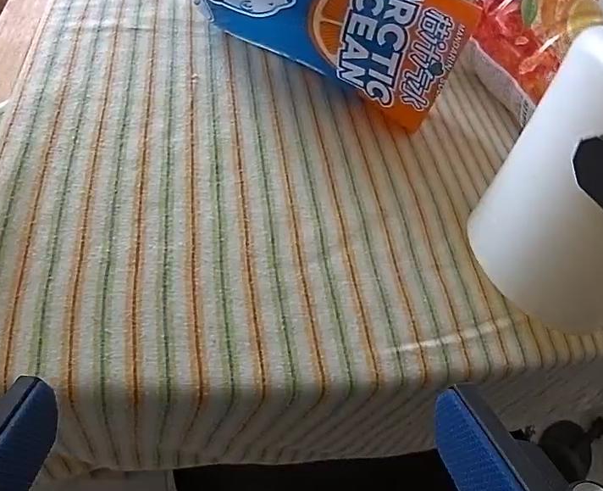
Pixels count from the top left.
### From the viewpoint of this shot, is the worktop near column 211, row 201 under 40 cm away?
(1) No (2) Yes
(2)

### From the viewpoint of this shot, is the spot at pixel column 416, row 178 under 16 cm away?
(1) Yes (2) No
(2)

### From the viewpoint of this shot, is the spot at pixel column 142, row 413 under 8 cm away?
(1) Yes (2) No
(2)

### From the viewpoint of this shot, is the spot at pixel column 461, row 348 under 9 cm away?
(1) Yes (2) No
(2)

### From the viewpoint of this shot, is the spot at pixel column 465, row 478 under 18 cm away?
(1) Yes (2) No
(1)

